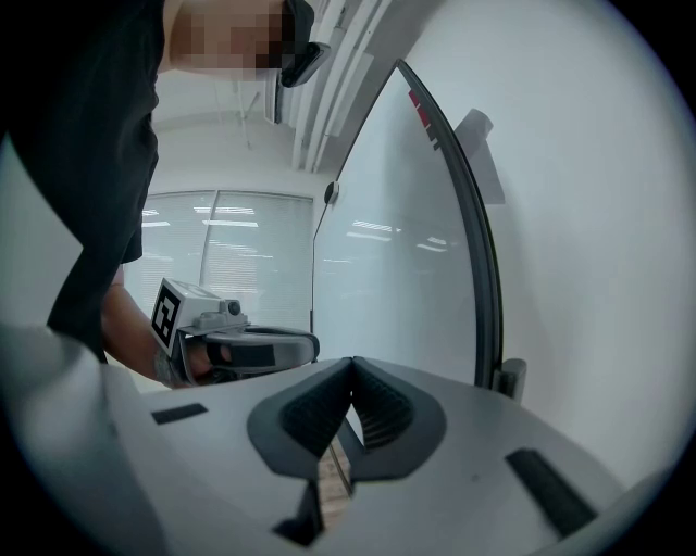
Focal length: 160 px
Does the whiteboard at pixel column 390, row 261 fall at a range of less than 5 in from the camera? Nope
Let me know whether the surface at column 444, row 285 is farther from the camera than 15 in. Nope
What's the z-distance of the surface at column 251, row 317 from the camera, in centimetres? 130.1 cm.
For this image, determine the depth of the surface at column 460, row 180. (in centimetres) The camera is 13.1 cm from the surface at column 460, row 180.
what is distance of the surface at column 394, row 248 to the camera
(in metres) Roughly 0.252 m from the viewpoint.
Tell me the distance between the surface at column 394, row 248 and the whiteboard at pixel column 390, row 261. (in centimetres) Approximately 2.2 cm.
